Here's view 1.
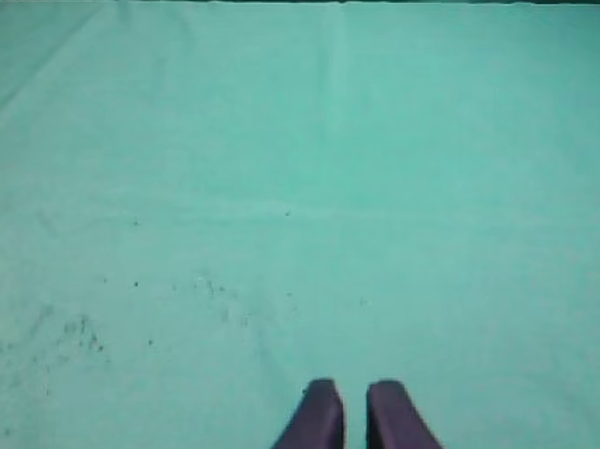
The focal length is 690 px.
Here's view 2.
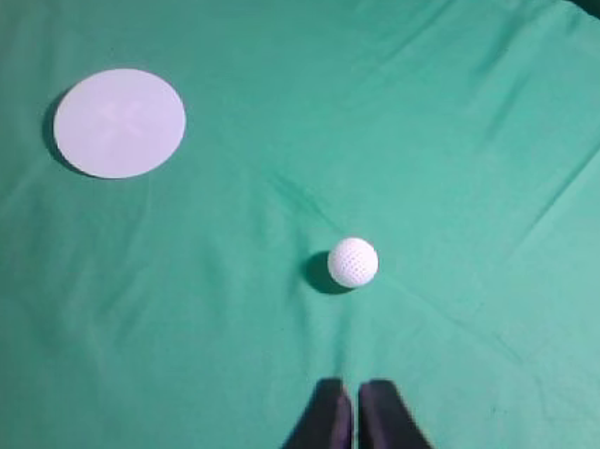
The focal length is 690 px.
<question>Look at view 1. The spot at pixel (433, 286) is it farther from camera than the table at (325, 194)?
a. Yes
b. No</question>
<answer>b</answer>
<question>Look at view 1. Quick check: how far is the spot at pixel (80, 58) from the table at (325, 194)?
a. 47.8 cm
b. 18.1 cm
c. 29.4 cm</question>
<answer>c</answer>
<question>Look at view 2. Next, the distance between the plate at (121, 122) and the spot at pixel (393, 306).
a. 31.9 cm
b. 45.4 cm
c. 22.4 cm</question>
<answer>a</answer>
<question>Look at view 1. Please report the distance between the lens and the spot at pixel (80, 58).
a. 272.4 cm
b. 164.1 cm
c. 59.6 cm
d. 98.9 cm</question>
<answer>c</answer>
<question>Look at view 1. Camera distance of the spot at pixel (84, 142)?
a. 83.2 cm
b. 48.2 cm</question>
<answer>b</answer>
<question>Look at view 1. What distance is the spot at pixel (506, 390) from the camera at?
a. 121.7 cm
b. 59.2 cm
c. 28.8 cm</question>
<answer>c</answer>
